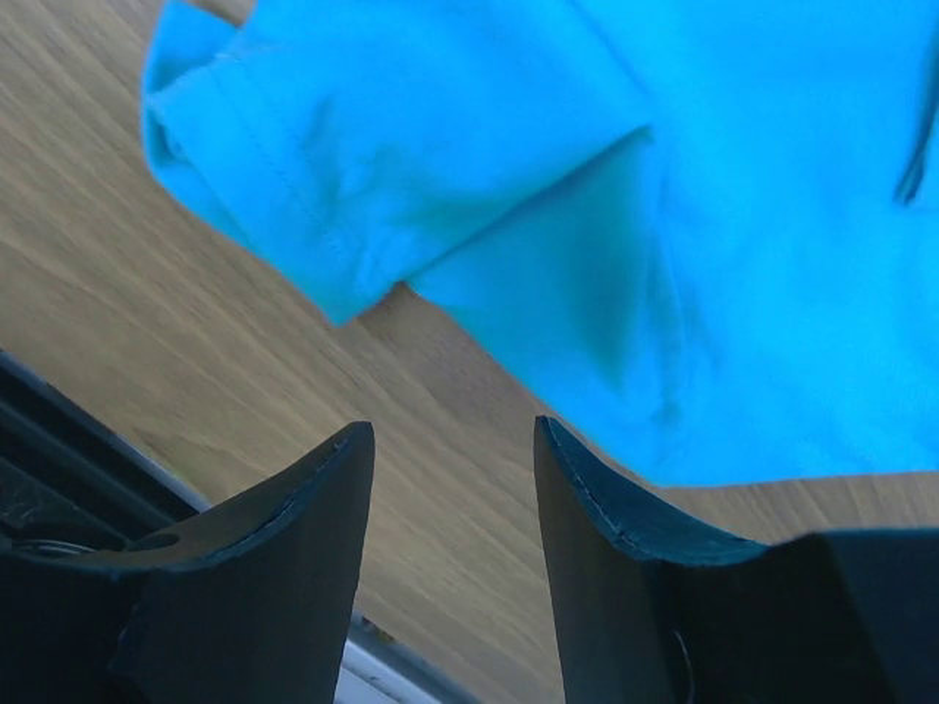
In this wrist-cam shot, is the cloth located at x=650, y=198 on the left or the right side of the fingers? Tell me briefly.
The answer is right.

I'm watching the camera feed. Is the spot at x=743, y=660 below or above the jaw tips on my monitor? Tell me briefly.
The spot at x=743, y=660 appears below the jaw tips in the image.

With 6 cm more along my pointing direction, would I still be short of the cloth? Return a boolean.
False

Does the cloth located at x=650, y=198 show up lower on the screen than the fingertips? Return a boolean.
False.

